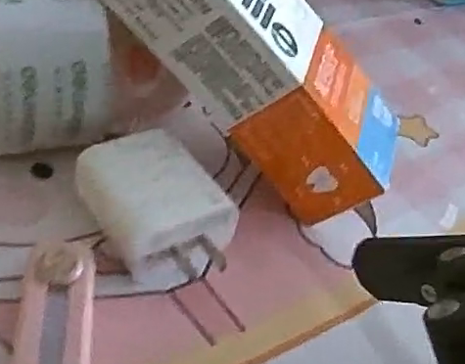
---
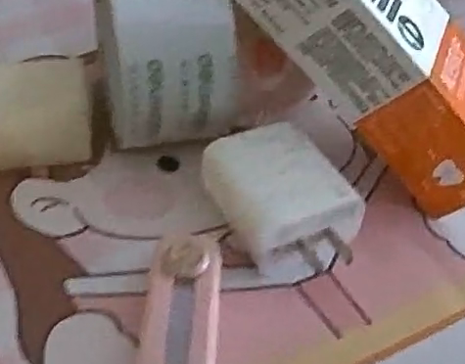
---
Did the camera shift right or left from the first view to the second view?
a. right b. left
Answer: b
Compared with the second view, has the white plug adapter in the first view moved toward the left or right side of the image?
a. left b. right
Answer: a
